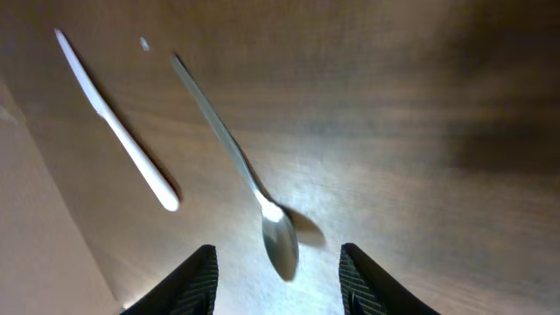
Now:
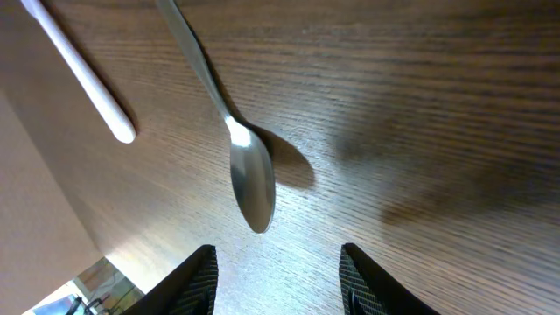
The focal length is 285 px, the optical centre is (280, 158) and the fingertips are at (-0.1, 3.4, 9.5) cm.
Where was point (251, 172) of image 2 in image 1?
[279, 236]
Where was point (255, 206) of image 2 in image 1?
[282, 260]
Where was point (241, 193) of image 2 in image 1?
[272, 252]
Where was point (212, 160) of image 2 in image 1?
[245, 224]
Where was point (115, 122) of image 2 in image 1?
[162, 193]
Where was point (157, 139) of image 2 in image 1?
[199, 207]
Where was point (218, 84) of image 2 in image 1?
[253, 174]
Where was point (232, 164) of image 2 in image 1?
[264, 231]
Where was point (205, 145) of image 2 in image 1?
[239, 214]
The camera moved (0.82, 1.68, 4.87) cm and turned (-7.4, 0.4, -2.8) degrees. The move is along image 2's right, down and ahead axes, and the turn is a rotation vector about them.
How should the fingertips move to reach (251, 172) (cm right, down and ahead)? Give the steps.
In image 1: (279, 236)
Lens distortion: small
With the camera's turn undone = (279, 236) rotated by (7.4, -0.4, 2.8) degrees = (274, 197)
Shift in y = 197 - 172 = 25 px
Pixels from centre = 197 - 158 = 39 px
Depth = (focal length * move down - pixels from centre * move ahead) / shift = (285 * 1.68 - 39 * 4.87) / 25 = (478.8 - 189.93) / 25 = 288.87 / 25 = 11.6 cm
Right of the camera = (x - centre x) * depth / focal length = (251 - 280) * 11.6 / 285 = -1.2 cm
Down from the camera = (y - centre y) * depth / focal length = (172 - 158) * 11.6 / 285 = 0.6 cm
Offset = (right, down, depth) - fingertips = (-1.2, 0.6, 11.6) - (-0.1, 3.4, 9.5) = (-1.1, -2.8, 2.1) cm
Between the fingers? no
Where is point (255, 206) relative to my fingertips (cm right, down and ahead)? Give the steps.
In image 1: (282, 260)
Lens distortion: small
With the camera's turn undone = (282, 260) rotated by (7.4, -0.4, 2.8) degrees = (276, 220)
Shift in x = 276 - 255 = 21 px
Pixels from centre = 276 - 280 = -4 px
Depth = (focal length * move right - pixels from centre * move ahead) / shift = (285 * 0.82 - (-4) * 4.87) / 21 = (233.7 - (-19.48)) / 21 = 253.18 / 21 = 12.1 cm
Right of the camera = (x - centre x) * depth / focal length = (255 - 280) * 12.1 / 285 = -1.1 cm
Down from the camera = (y - centre y) * depth / focal length = (206 - 158) * 12.1 / 285 = 2.0 cm
Offset = (right, down, depth) - fingertips = (-1.1, 2.0, 12.1) - (-0.1, 3.4, 9.5) = (-1.0, -1.4, 2.6) cm
Between the fingers? no
